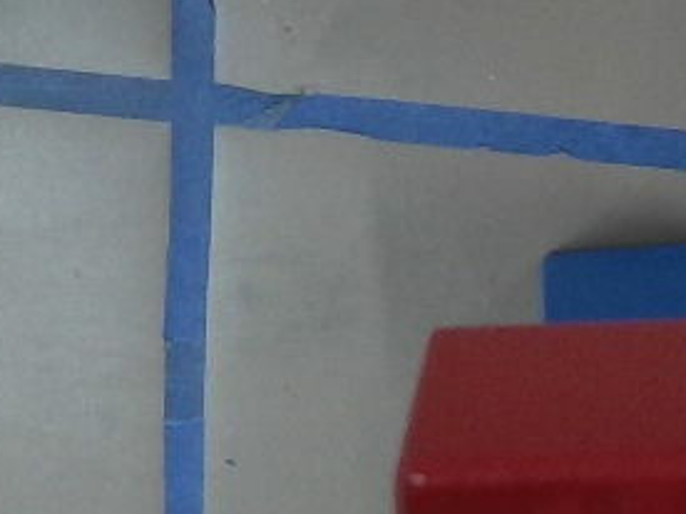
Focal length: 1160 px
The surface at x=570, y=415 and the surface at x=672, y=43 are 14 cm apart.
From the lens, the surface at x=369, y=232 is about 28 cm away.
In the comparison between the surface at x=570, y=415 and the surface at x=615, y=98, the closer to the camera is the surface at x=570, y=415.
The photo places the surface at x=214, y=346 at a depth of 30 cm.
